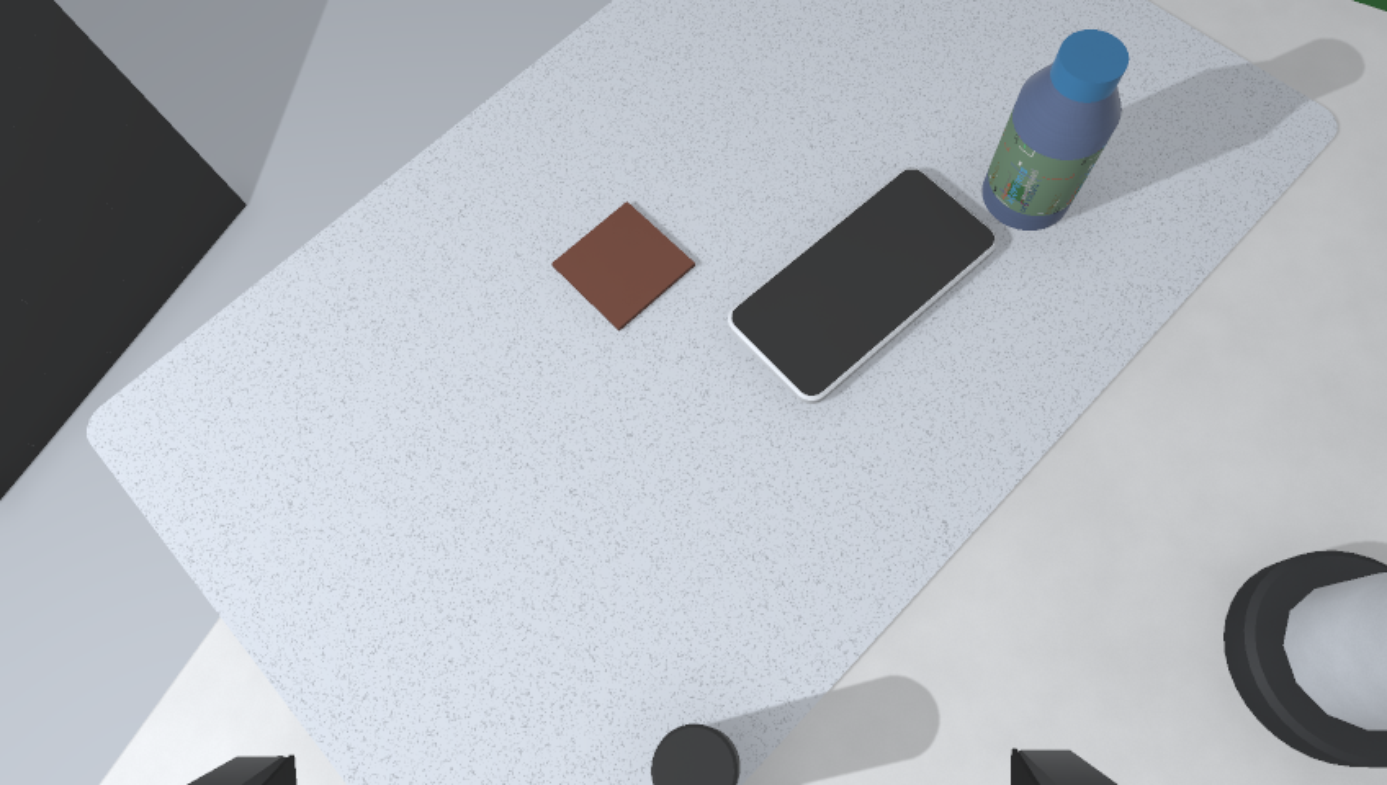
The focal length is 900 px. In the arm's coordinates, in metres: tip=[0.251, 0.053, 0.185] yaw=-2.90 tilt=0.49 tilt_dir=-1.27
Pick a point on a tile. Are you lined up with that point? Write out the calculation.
Tile: at (623, 265)
Where the gripper would land: (718, 752)
Gap right in the image ≈ -0.051 m
Gap up in the image ≈ 0.248 m
Image right, in the arm's axes = (cos(yaw), sin(yaw)) = (cos(-2.90), sin(-2.90)) = (-0.971, -0.239)
Image up, in the arm's axes = (-sin(yaw), cos(yaw)) = (0.239, -0.971)
Move = gap right × image right + gap up × image up = -0.051 × (-0.971, -0.239) + 0.248 × (0.239, -0.971) = (0.109, -0.229) m
New position = tip + move = (0.251, 0.053) + (0.109, -0.229) = (0.360, -0.176) m
Distance to move = √(0.109² + (-0.229)²) = 0.254 m
Lined up (within 0.02 m)? 0.254 ≥ 0.02, so no
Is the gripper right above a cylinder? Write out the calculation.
Cylinder: at (695, 758)
Where the gripper would land: (718, 752)
Gap right in the image ≈ -0.009 m
Gap up in the image ≈ -0.002 m
Image right, in the arm's axes = (cos(yaw), sin(yaw)) = (cos(-2.90), sin(-2.90)) = (-0.971, -0.239)
Image up, in the arm's axes = (-sin(yaw), cos(yaw)) = (0.239, -0.971)
Move = gap right × image right + gap up × image up = -0.009 × (-0.971, -0.239) + (-0.002) × (0.239, -0.971) = (0.008, 0.004) m
New position = tip + move = (0.251, 0.053) + (0.008, 0.004) = (0.259, 0.057) m
Distance to move = √(0.008² + 0.004²) = 0.009 m
Lined up (within 0.02 m)? 0.009 < 0.02, so yes
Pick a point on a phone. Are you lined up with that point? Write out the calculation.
Phone: at (861, 283)
Where the gripper would land: (718, 752)
Gap right in the image ≈ 0.077 m
Gap up in the image ≈ 0.229 m
Image right, in the arm's axes = (cos(yaw), sin(yaw)) = (cos(-2.90), sin(-2.90)) = (-0.971, -0.239)
Image up, in the arm's axes = (-sin(yaw), cos(yaw)) = (0.239, -0.971)
Move = gap right × image right + gap up × image up = 0.077 × (-0.971, -0.239) + 0.229 × (0.239, -0.971) = (-0.020, -0.241) m
New position = tip + move = (0.251, 0.053) + (-0.020, -0.241) = (0.231, -0.188) m
Distance to move = √((-0.020)² + (-0.241)²) = 0.242 m
Lined up (within 0.02 m)? 0.242 ≥ 0.02, so no
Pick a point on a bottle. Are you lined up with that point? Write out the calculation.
Bottle: at (1057, 131)
Where the gripper would land: (718, 752)
Gap right in the image ≈ 0.163 m
Gap up in the image ≈ 0.268 m
Image right, in the arm's axes = (cos(yaw), sin(yaw)) = (cos(-2.90), sin(-2.90)) = (-0.971, -0.239)
Image up, in the arm's axes = (-sin(yaw), cos(yaw)) = (0.239, -0.971)
Move = gap right × image right + gap up × image up = 0.163 × (-0.971, -0.239) + 0.268 × (0.239, -0.971) = (-0.094, -0.299) m
New position = tip + move = (0.251, 0.053) + (-0.094, -0.299) = (0.157, -0.246) m
Distance to move = √((-0.094)² + (-0.299)²) = 0.313 m
Lined up (within 0.02 m)? 0.313 ≥ 0.02, so no
